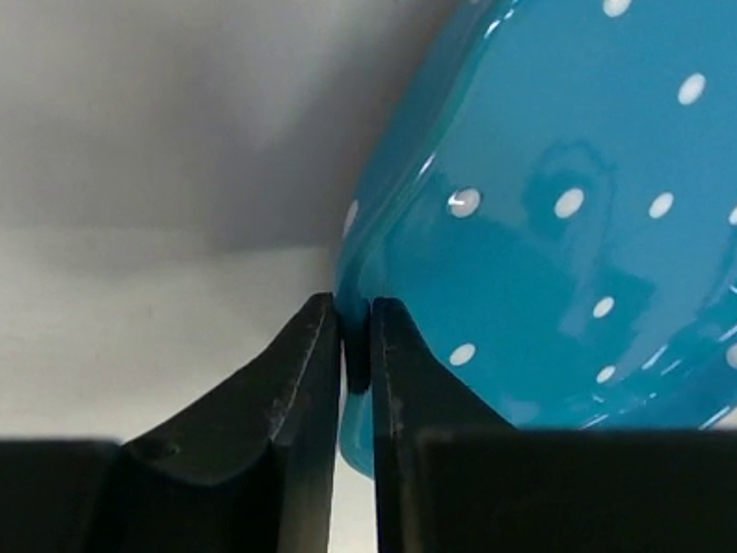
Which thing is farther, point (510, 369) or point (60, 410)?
point (510, 369)

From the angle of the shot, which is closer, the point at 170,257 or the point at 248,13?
the point at 248,13

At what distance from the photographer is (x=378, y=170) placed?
13.4 cm

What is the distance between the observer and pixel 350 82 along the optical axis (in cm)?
13.8

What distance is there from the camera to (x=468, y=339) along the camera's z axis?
18.0cm

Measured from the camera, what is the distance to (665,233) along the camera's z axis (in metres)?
0.19

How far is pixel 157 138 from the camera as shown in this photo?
5.13 inches

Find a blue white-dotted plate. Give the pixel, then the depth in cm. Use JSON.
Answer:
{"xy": [691, 138], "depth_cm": 17.3}

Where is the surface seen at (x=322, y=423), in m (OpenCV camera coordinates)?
(-0.008, 0.025, 0.125)

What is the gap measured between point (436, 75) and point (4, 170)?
76mm

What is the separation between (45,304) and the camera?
145 mm

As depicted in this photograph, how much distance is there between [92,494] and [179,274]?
0.12 m

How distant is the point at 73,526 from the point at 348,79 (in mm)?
114

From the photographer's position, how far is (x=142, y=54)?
120 millimetres

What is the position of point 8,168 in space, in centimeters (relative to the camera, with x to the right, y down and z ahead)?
(-6.1, -1.8, 12.4)

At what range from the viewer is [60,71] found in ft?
0.38
